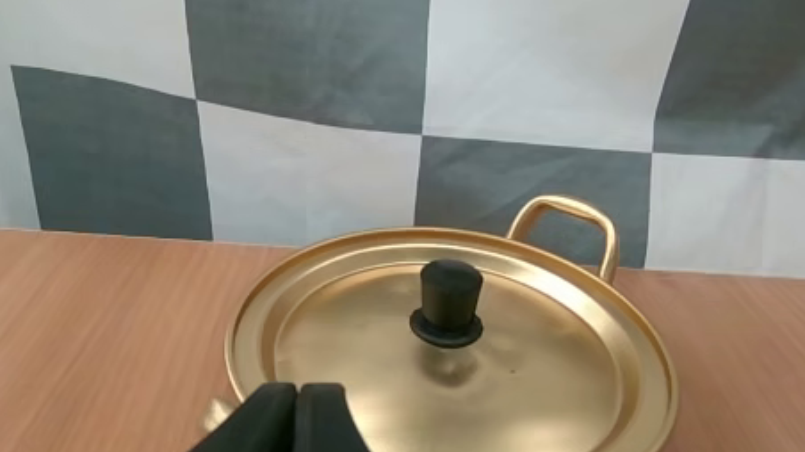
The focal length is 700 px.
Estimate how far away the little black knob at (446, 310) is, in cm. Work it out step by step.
Physical span: about 3.3 cm
Endpoints: (445, 348), (448, 260)
Apparent span = sqrt((448 - 445)^2 + (348 - 260)^2) = 88 px
Distance = focal length * physical span / apparent span = 700 * 3.3 / 88 = 26.2 cm
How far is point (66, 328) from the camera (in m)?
0.374
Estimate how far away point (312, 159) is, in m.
0.466
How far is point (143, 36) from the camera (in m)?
0.456
